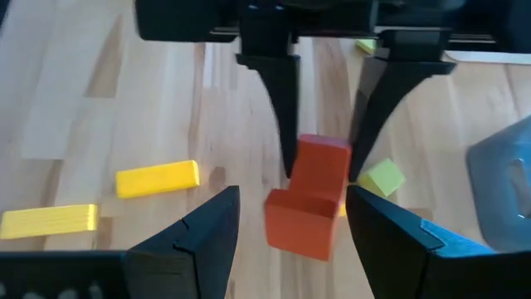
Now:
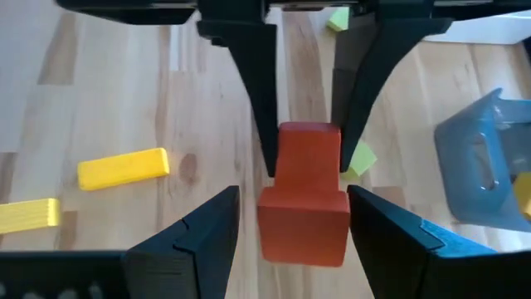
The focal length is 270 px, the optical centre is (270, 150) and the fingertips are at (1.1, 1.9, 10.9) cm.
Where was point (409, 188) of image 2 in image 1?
[439, 210]
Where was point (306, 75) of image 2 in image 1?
[334, 93]
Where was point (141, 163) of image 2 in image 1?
[173, 174]
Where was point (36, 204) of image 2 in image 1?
[78, 209]
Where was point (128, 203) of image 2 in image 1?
[159, 212]
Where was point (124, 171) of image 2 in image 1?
[158, 181]
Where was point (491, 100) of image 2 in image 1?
[529, 124]
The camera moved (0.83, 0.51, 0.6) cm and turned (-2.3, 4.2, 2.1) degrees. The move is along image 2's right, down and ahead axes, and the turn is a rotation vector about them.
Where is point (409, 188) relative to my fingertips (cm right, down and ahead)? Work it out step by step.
Match in image 1: (439, 210)
Lens distortion: small
Without the rotation = (439, 210) rotated by (2.3, -4.2, -2.1) degrees = (413, 191)
Shift in x = 413 − 409 = 4 px, too small to triangulate
Estimated depth ≈ 31.0 cm
Right of the camera = (x − centre x) × depth ÷ focal length = (409 − 270) × 31.0 ÷ 270 = 16.0 cm
Down from the camera = (y − centre y) × depth ÷ focal length = (188 − 150) × 31.0 ÷ 270 = 4.4 cm
From the fingertips = (right, down, depth) − fingertips = (16.0, 4.4, 31.0) − (1.1, 1.9, 10.9) = (14.9, 2.5, 20.1) cm
Between the fingers? no
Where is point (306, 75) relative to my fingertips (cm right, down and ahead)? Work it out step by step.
Match in image 1: (334, 93)
Lens distortion: small
Without the rotation = (334, 93) rotated by (2.3, -4.2, -2.1) degrees = (312, 81)
Shift in x = 312 − 306 = 6 px, too small to triangulate
Estimated depth ≈ 32.4 cm
Right of the camera = (x − centre x) × depth ÷ focal length = (306 − 270) × 32.4 ÷ 270 = 4.3 cm
Down from the camera = (y − centre y) × depth ÷ focal length = (75 − 150) × 32.4 ÷ 270 = -9.0 cm
From the fingertips = (right, down, depth) − fingertips = (4.3, -9.0, 32.4) − (1.1, 1.9, 10.9) = (3.2, -10.9, 21.5) cm
Between the fingers? no
